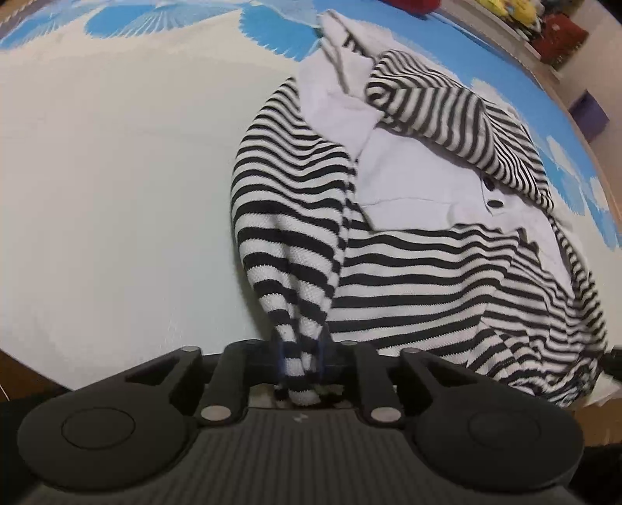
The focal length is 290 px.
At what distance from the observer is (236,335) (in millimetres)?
184

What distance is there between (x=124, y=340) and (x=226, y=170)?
0.509 ft

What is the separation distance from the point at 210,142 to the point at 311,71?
16.9 cm

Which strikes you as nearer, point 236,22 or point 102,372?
point 102,372

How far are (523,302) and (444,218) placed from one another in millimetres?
141

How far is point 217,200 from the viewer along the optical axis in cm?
21.6

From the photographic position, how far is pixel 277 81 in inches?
11.39

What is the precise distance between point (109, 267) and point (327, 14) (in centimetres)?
51.6

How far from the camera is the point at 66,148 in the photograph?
19.3 cm

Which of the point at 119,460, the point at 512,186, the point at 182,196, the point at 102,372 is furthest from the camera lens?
the point at 512,186

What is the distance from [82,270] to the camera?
167 mm

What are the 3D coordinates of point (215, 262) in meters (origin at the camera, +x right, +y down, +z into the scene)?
(-0.061, 0.001, 0.198)

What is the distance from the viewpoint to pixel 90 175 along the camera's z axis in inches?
7.58

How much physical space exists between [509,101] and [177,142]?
813 mm

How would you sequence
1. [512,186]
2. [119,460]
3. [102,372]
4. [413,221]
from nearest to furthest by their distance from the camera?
[119,460]
[102,372]
[413,221]
[512,186]

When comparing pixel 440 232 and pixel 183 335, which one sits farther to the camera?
pixel 440 232

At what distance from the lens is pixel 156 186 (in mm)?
206

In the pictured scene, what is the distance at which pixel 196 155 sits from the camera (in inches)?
8.90

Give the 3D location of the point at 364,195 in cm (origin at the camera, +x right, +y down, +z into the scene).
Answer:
(5.4, -5.6, 24.3)

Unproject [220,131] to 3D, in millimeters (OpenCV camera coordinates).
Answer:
(-76, -121, 242)

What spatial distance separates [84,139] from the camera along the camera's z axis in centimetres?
20.1

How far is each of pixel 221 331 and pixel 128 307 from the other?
0.07 m
